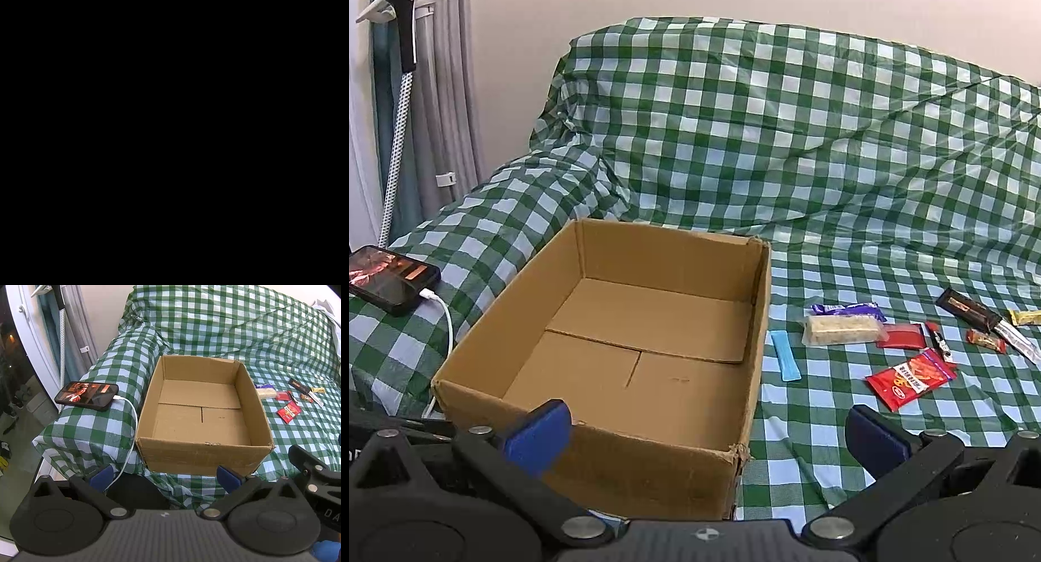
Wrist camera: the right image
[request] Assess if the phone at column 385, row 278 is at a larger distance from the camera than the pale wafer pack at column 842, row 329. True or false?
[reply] False.
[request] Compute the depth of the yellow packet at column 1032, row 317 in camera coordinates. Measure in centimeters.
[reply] Roughly 59 centimeters from the viewpoint.
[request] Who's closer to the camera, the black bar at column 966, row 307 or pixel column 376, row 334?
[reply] Pixel column 376, row 334 is the nearer one.
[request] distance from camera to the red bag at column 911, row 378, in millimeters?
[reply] Around 500 millimeters.
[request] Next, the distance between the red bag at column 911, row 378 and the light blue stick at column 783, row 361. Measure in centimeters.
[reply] They're about 18 centimeters apart.
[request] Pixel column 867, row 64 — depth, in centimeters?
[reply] Pixel column 867, row 64 sits about 69 centimeters away.
